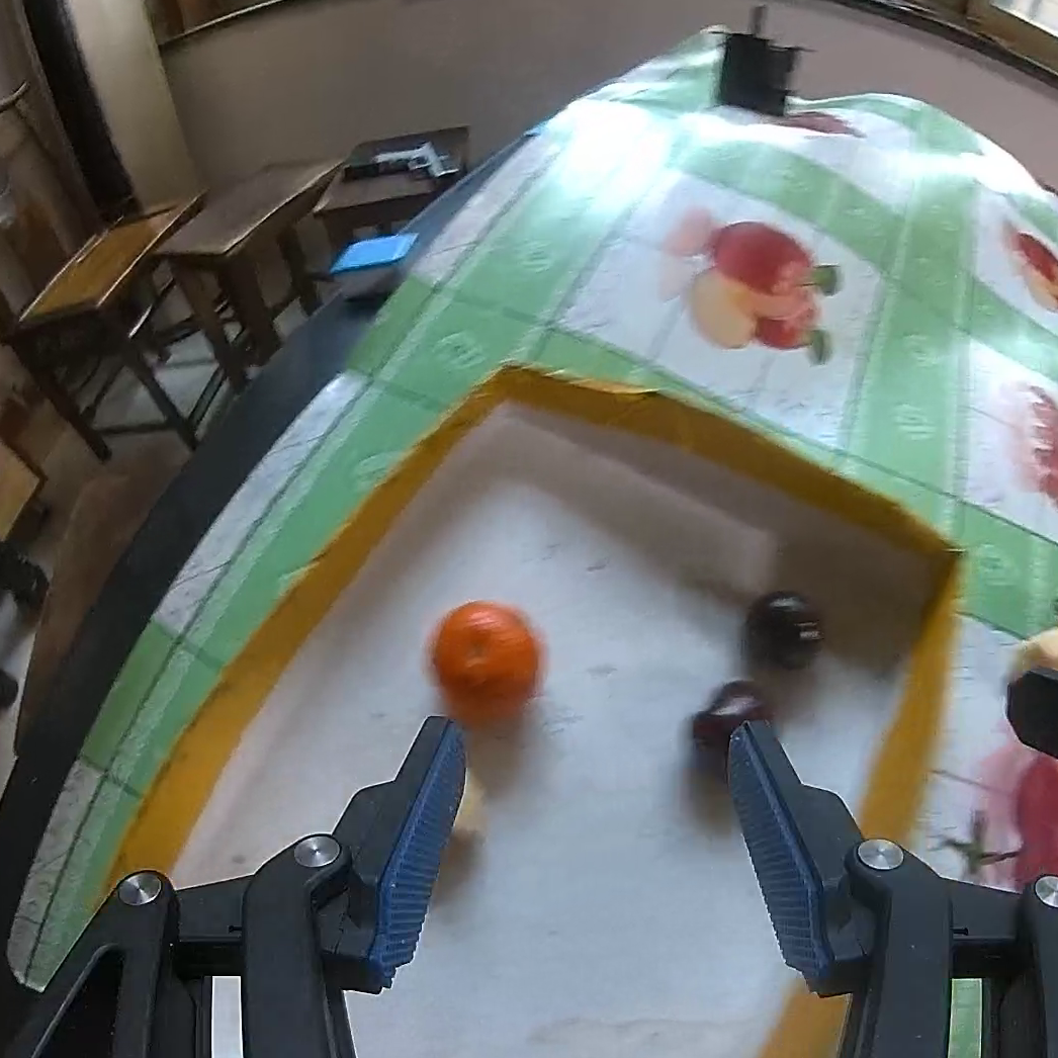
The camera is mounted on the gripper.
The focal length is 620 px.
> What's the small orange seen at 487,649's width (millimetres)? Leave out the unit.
32
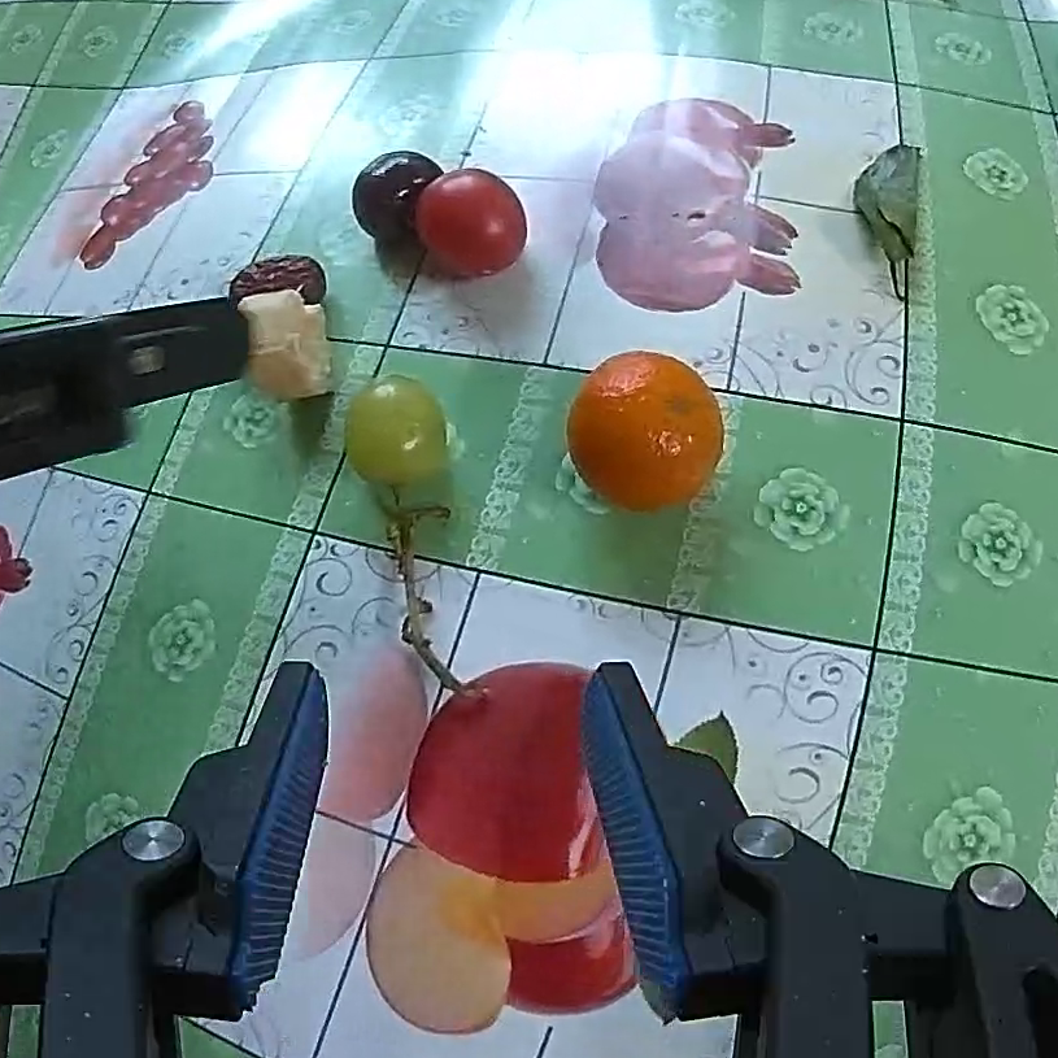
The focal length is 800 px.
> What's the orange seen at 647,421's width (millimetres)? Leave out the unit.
34
